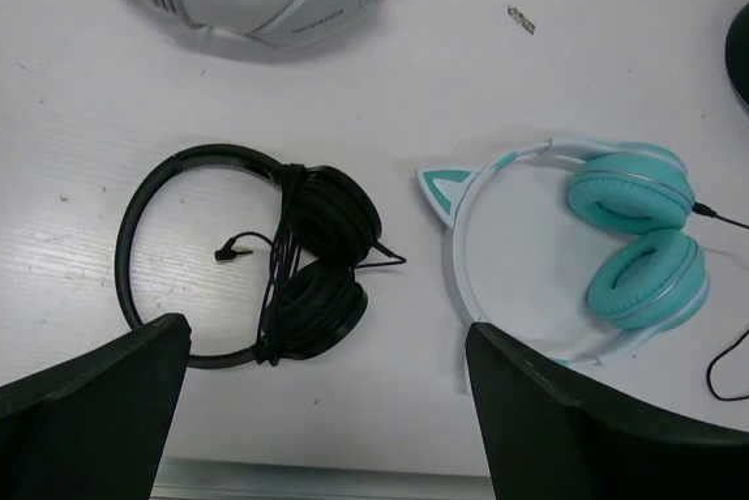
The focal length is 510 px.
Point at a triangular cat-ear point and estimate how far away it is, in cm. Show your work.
Position in the image: (445, 184)
Edges: (416, 173), (464, 197)
Apparent size = √((464 - 416)² + (197 - 173)²) = 54 px
Actual size ≈ 4.0 cm
Depth = focal length × actual size / apparent size = 510 × 4.0 / 54 = 37.8 cm
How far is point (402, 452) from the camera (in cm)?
37.9
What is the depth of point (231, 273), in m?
0.359
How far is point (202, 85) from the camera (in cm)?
36.9
